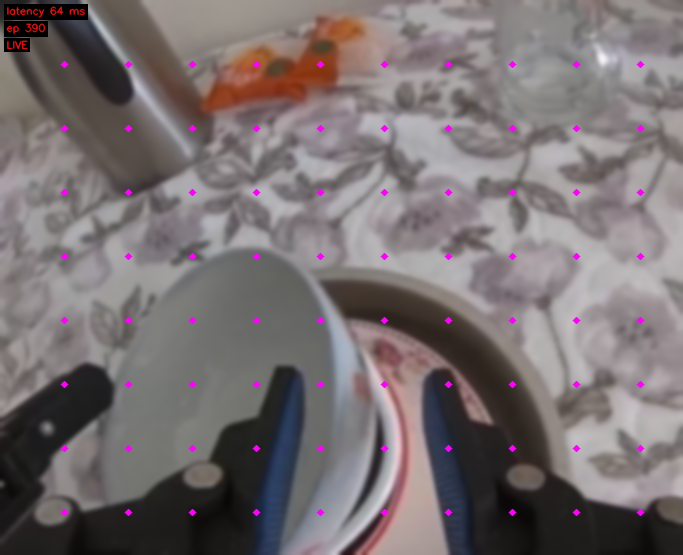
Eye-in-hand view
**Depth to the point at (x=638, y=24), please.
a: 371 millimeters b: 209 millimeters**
a

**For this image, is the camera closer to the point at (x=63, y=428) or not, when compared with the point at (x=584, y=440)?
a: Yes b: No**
a

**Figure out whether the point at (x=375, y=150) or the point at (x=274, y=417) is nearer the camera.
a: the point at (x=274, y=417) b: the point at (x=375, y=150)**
a

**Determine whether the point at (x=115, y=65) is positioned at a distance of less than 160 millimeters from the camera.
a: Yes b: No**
b

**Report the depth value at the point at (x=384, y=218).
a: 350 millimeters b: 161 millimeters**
a

